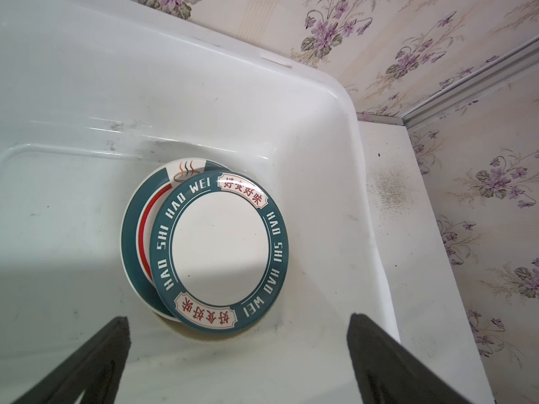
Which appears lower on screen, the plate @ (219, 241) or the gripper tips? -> The gripper tips.
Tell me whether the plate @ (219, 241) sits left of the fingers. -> Yes.
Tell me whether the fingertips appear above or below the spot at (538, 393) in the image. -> Above.
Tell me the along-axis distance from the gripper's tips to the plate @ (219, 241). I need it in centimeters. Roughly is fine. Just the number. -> 18
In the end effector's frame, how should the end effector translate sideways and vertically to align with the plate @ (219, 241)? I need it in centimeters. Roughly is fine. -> 3 to the left, 9 down
